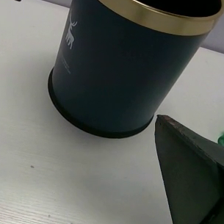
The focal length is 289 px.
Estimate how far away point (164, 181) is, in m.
0.131
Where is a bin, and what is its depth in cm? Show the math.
Location: (125, 72)
Edges: (71, 5), (178, 76)
Size in the image = sqrt((178 - 71)^2 + (76 - 5)^2) = 128 px
Physical size: about 20.4 cm
Depth = focal length * physical size / size in the image = 289 * 20.4 / 128 = 46.1 cm
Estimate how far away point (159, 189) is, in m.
0.489
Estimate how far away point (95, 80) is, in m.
0.455
